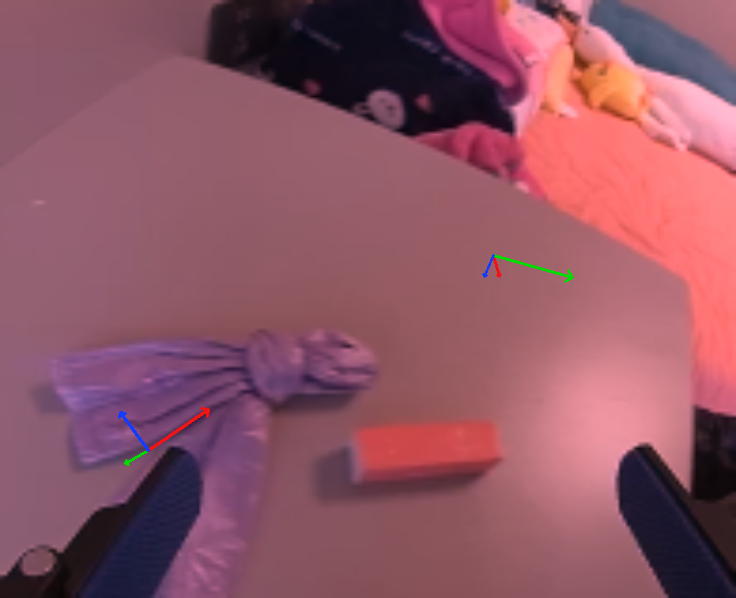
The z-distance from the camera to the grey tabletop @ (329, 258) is 29.2 centimetres.
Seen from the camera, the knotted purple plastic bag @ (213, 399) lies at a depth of 20.6 centimetres.
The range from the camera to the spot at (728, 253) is 94.2 centimetres.
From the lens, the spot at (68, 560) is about 6.7 centimetres away.
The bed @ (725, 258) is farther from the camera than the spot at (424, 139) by 44.9 centimetres.
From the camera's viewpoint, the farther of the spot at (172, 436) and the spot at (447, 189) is the spot at (447, 189).
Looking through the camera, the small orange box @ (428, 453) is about 20.6 centimetres away.
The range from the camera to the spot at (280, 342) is 22.2 centimetres.
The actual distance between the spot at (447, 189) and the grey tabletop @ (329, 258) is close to 11.6 centimetres.
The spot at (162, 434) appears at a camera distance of 19.8 centimetres.
